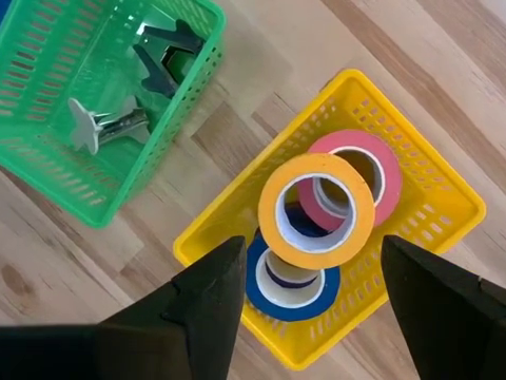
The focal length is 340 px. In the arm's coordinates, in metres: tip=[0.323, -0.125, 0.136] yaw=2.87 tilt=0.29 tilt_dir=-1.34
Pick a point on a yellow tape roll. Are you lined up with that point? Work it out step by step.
Yellow tape roll: pixel (318, 211)
Spot straight below the gripper: (328, 205)
Error right in the image ~ -0.006 m
Error up in the image ~ -0.003 m
Image right, in the arm's axes = (cos(yaw), sin(yaw)) = (cos(2.87), sin(2.87)) = (-0.963, 0.268)
Image up, in the arm's axes = (-sin(yaw), cos(yaw)) = (-0.268, -0.963)
Move = error right * image right + error up * image up = -0.006 * (-0.963, 0.268) + (-0.003) * (-0.268, -0.963) = (0.007, 0.001) m
Goal = tip + move = (0.323, -0.125) + (0.007, 0.001) = (0.330, -0.124) m
Length of the move = sqrt(0.007**2 + 0.001**2) = 0.007 m
Lined up (within 0.02 m)? 0.007 < 0.02, so yes
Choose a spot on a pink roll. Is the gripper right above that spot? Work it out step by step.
Pink roll: pixel (386, 168)
Spot straight below the gripper: (328, 205)
Error right in the image ~ 0.032 m
Error up in the image ~ 0.022 m
Image right, in the arm's axes = (cos(yaw), sin(yaw)) = (cos(2.87), sin(2.87)) = (-0.963, 0.268)
Image up, in the arm's axes = (-sin(yaw), cos(yaw)) = (-0.268, -0.963)
Move = error right * image right + error up * image up = 0.032 * (-0.963, 0.268) + 0.022 * (-0.268, -0.963) = (-0.037, -0.013) m
Goal = tip + move = (0.323, -0.125) + (-0.037, -0.013) = (0.286, -0.138) m
Length of the move = sqrt((-0.037)**2 + (-0.013)**2) = 0.039 m
Lined up (within 0.02 m)? 0.039 >= 0.02, so no
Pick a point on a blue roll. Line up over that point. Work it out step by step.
Blue roll: pixel (291, 290)
Spot straight below the gripper: (328, 205)
Error right in the image ~ -0.024 m
Error up in the image ~ -0.060 m
Image right, in the arm's axes = (cos(yaw), sin(yaw)) = (cos(2.87), sin(2.87)) = (-0.963, 0.268)
Image up, in the arm's axes = (-sin(yaw), cos(yaw)) = (-0.268, -0.963)
Move = error right * image right + error up * image up = -0.024 * (-0.963, 0.268) + (-0.060) * (-0.268, -0.963) = (0.039, 0.051) m
Goal = tip + move = (0.323, -0.125) + (0.039, 0.051) = (0.362, -0.074) m
Length of the move = sqrt(0.039**2 + 0.051**2) = 0.064 m
Lined up before the move (within 0.02 m)? 0.064 >= 0.02, so no
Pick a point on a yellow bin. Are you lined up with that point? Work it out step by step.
Yellow bin: pixel (439, 201)
Spot straight below the gripper: (328, 205)
Error right in the image ~ 0.072 m
Error up in the image ~ 0.000 m
Image right, in the arm's axes = (cos(yaw), sin(yaw)) = (cos(2.87), sin(2.87)) = (-0.963, 0.268)
Image up, in the arm's axes = (-sin(yaw), cos(yaw)) = (-0.268, -0.963)
Move = error right * image right + error up * image up = 0.072 * (-0.963, 0.268) + 0.000 * (-0.268, -0.963) = (-0.069, 0.019) m
Goal = tip + move = (0.323, -0.125) + (-0.069, 0.019) = (0.254, -0.106) m
Length of the move = sqrt((-0.069)**2 + 0.019**2) = 0.072 m
Lined up (within 0.02 m)? 0.072 >= 0.02, so no
